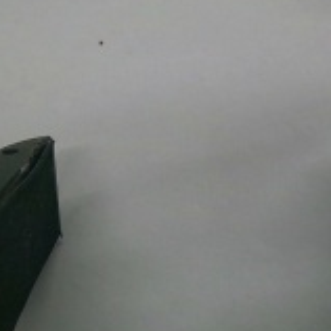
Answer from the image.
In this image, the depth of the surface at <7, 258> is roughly 83 mm.
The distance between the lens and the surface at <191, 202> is 151 mm.
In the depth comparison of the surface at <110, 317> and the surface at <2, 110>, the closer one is the surface at <110, 317>.
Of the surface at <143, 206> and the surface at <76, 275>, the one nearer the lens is the surface at <76, 275>.
